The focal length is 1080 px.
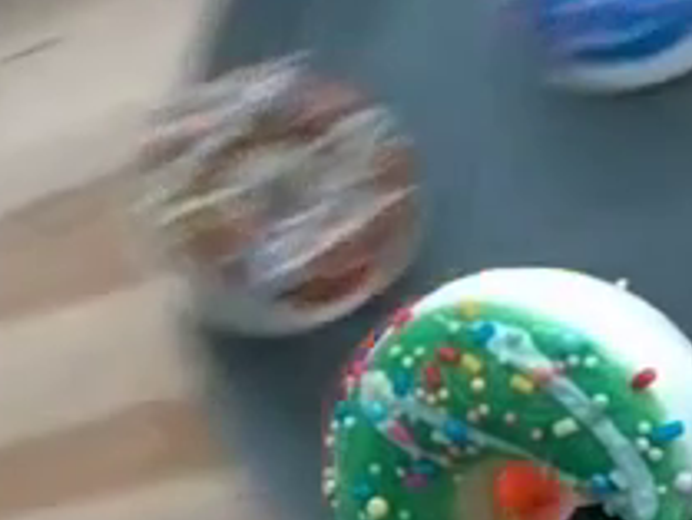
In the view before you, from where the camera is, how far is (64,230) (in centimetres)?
26.1

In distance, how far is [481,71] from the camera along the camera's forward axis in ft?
0.699

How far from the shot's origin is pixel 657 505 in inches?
3.72

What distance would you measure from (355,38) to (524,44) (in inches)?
1.51

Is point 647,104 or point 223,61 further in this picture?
point 223,61

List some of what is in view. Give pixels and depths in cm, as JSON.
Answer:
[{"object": "green-frosted donut", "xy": [518, 442], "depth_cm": 10.3}, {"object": "brown donut", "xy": [279, 187], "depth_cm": 20.6}]

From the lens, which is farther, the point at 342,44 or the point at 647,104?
the point at 342,44

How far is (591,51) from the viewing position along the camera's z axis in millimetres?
185

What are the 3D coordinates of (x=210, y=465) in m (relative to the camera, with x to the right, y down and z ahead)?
(-0.027, 0.042, 0.225)

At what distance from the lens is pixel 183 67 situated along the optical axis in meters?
0.256

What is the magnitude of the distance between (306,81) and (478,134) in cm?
3.4

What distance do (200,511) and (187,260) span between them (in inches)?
2.07

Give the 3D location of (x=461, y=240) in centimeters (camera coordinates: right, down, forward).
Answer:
(2.3, -0.4, 20.6)

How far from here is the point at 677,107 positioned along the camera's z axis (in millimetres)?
190

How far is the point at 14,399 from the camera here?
0.839ft

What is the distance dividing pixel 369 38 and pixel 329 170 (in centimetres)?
4.0

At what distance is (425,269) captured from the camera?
208mm
